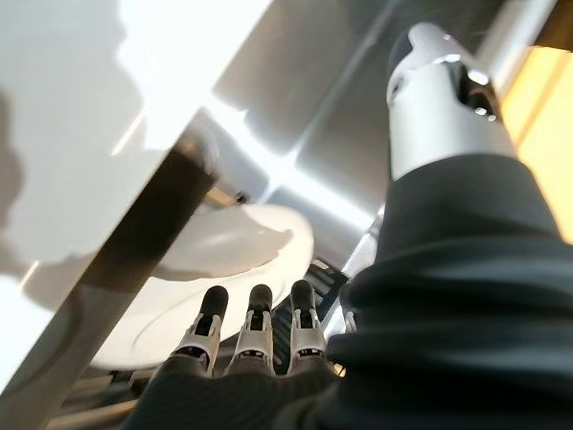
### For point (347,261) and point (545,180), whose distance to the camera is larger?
point (545,180)

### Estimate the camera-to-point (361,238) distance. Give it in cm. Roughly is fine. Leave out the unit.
41

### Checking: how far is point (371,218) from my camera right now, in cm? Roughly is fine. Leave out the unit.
42

